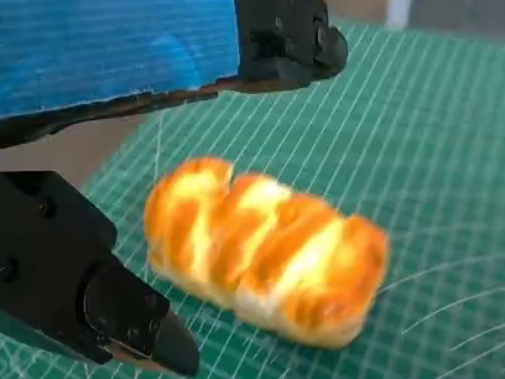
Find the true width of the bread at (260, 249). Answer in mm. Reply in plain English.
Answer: A grasp on the bread at (260, 249) requires a jaw opening of about 59 millimetres.
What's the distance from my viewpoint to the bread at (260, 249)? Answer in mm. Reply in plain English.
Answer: The picture puts the bread at (260, 249) at a depth of 200 millimetres.
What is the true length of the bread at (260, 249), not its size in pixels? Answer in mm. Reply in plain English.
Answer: The real-world length of the bread at (260, 249) comes to approximately 109 millimetres.
